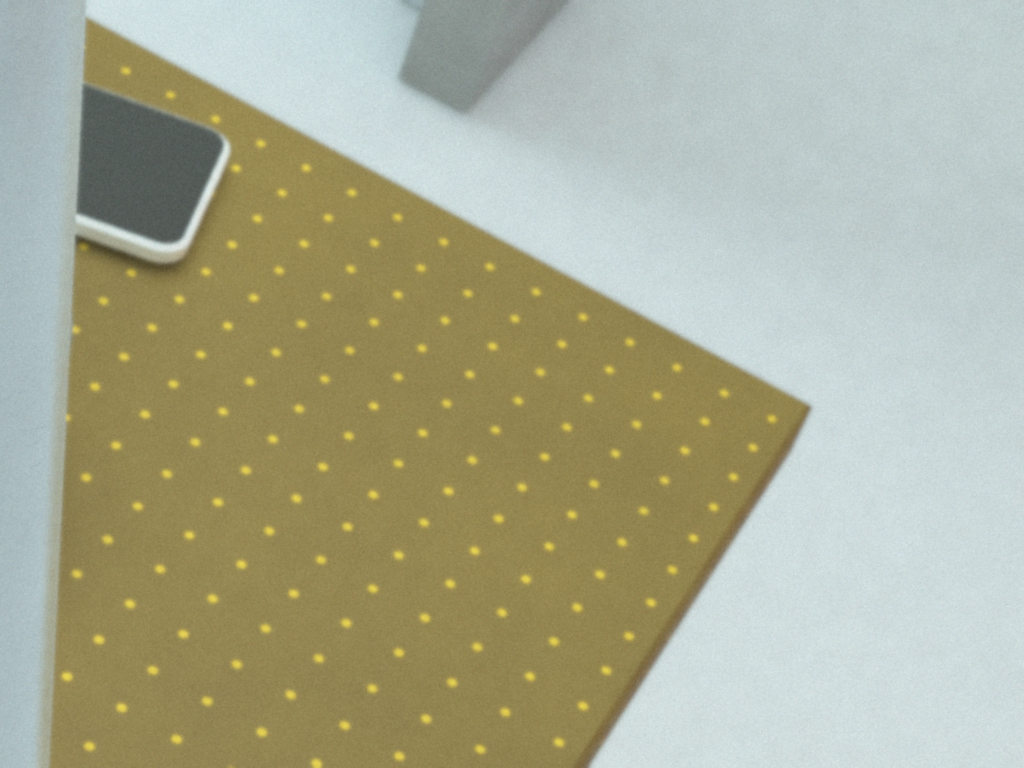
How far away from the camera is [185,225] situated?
1.151m

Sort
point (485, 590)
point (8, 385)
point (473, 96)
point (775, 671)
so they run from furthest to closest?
point (473, 96) → point (775, 671) → point (485, 590) → point (8, 385)

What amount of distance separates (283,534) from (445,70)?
1361mm

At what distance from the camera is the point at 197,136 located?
118.9cm

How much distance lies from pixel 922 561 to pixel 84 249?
115.6 centimetres

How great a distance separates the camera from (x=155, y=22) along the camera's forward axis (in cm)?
239.6

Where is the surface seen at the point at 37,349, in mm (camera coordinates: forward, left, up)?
(539, 77, 6)

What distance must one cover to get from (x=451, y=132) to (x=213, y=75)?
0.581ft

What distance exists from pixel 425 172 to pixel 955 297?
0.404 m

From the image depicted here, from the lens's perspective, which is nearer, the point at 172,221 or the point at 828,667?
the point at 172,221

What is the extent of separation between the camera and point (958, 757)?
6.827 ft

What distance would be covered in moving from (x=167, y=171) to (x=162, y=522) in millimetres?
164

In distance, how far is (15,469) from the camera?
55.6 cm

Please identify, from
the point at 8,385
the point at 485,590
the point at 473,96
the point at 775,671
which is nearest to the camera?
the point at 8,385

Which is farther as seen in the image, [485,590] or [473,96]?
[473,96]

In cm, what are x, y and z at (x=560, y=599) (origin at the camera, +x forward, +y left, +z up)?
(108.6, -1.6, -7.1)

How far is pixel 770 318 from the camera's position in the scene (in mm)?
2352

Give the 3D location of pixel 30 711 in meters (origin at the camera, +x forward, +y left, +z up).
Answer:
(0.614, 0.089, -0.061)

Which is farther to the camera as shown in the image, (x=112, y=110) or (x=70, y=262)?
(x=112, y=110)

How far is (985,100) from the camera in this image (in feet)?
8.653

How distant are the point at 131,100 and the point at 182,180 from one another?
0.044 m

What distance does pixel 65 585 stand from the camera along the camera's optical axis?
1.027 meters

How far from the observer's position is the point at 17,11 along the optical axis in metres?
0.478
